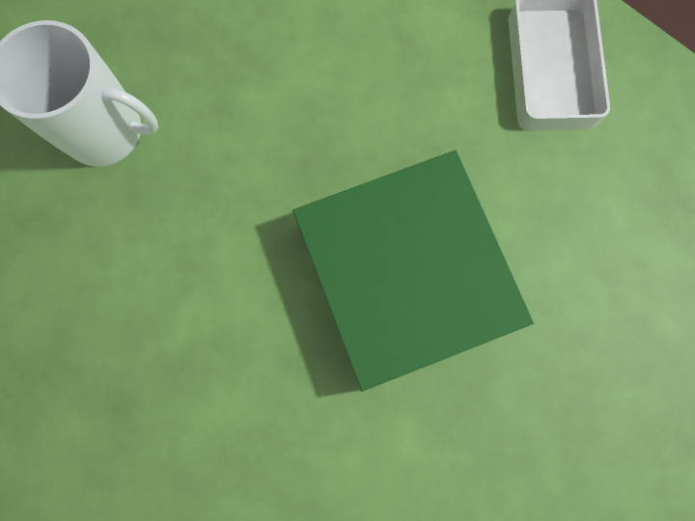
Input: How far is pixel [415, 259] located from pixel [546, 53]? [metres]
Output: ~0.27 m.
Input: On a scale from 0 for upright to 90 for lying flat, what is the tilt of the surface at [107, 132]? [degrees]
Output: ~2°.
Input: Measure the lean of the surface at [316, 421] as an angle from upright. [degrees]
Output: ~90°.
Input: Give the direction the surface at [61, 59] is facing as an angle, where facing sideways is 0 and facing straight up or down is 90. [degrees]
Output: ~1°.
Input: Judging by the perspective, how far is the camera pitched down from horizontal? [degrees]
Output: ~79°.
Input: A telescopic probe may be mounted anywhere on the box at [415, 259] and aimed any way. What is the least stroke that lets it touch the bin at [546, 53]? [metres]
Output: ~0.09 m.
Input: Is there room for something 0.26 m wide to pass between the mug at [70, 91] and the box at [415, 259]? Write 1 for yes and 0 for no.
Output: 0
